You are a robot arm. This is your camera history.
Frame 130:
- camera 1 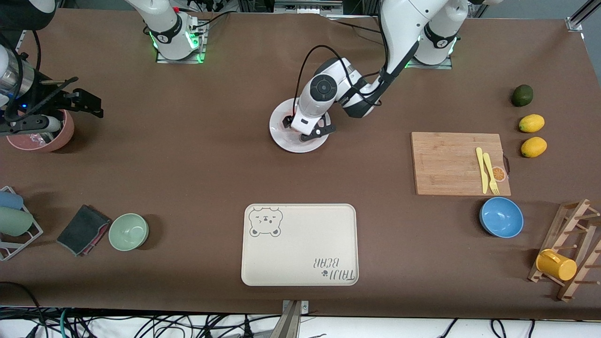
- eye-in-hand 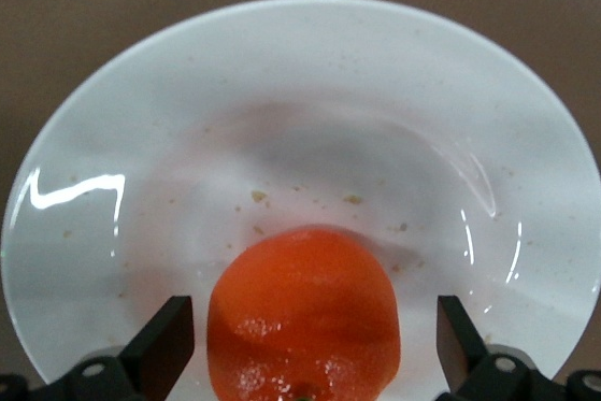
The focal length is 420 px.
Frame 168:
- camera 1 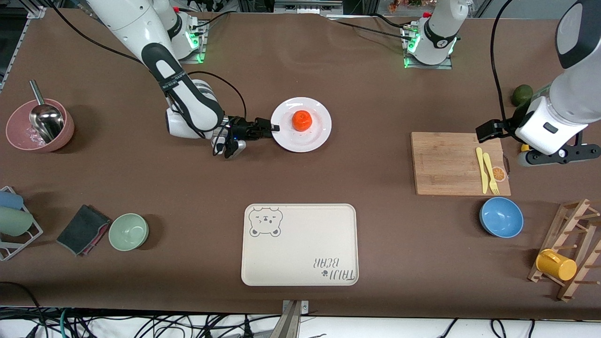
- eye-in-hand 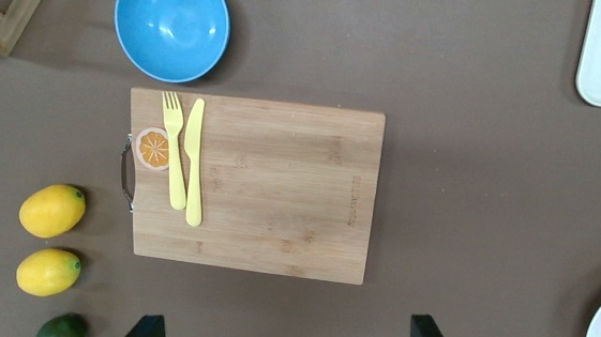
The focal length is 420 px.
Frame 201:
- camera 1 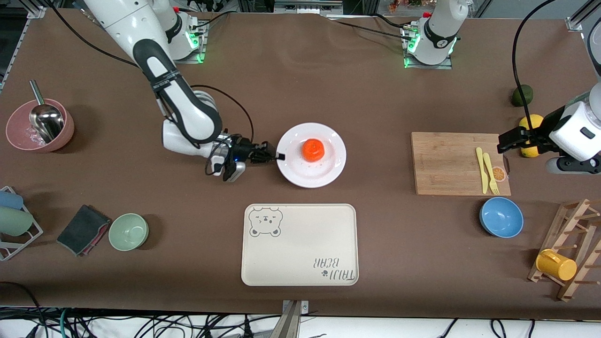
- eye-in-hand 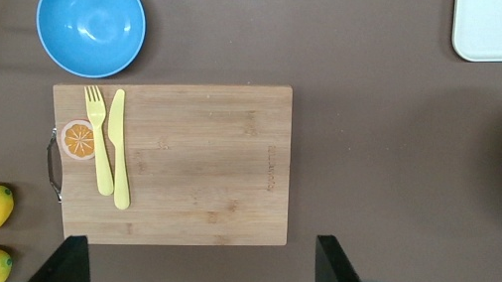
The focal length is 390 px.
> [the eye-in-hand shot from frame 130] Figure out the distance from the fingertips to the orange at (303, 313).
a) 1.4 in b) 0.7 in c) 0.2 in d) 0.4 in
a
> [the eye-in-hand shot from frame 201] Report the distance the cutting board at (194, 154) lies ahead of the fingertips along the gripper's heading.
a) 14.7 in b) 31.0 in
a
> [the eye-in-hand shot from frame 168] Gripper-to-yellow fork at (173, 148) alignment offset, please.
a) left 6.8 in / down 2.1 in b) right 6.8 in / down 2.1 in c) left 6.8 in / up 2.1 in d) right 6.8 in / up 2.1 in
c
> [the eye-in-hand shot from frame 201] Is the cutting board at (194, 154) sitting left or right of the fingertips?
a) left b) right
a
